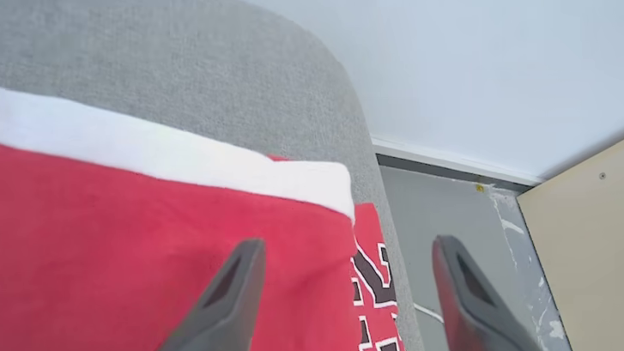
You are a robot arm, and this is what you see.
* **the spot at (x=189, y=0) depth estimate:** 32 centimeters.
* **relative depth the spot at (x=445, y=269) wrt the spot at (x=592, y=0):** -43 centimeters.
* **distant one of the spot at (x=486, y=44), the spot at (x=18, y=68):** The spot at (x=486, y=44).
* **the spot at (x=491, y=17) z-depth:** 55 centimeters.
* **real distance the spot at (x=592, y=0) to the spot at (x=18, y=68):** 60 centimeters.
